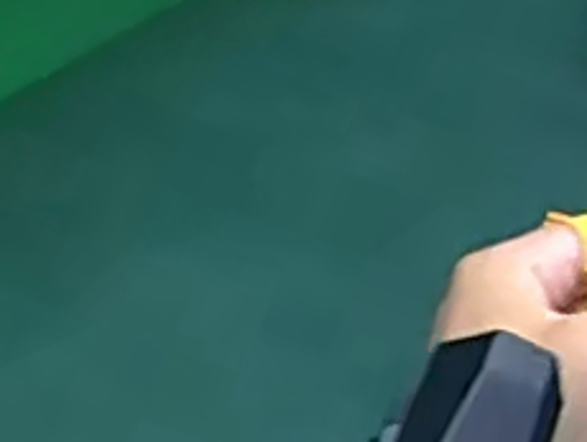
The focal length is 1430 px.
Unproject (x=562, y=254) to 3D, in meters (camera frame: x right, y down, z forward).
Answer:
(0.076, 0.009, 0.401)

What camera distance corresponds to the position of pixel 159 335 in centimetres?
45.6

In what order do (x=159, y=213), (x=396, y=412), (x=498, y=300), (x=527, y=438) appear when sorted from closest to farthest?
(x=527, y=438) < (x=498, y=300) < (x=396, y=412) < (x=159, y=213)

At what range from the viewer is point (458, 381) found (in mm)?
323

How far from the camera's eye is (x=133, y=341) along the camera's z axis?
0.45 metres

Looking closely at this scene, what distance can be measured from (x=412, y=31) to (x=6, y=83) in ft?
0.51

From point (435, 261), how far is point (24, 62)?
0.18 metres

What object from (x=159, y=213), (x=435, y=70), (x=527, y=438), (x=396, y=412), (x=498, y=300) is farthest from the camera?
(x=435, y=70)

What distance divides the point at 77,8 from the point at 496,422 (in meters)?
0.31

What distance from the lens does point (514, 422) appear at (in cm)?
31.6

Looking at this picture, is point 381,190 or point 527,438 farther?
point 381,190

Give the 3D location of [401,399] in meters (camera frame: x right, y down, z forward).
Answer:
(0.033, 0.054, 0.441)

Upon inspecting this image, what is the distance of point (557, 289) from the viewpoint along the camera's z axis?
0.40 metres

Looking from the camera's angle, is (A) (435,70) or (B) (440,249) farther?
(A) (435,70)

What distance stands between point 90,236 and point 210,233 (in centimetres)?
3.9

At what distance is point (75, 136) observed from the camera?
1.662 ft

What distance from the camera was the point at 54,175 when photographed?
1.616 ft

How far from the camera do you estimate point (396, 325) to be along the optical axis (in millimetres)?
460

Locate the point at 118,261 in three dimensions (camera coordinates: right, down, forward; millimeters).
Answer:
(-57, 13, 473)

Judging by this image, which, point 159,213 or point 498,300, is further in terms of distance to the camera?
point 159,213

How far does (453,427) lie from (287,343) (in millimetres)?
148

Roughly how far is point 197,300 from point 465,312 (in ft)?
0.34

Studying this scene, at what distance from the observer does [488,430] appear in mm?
314
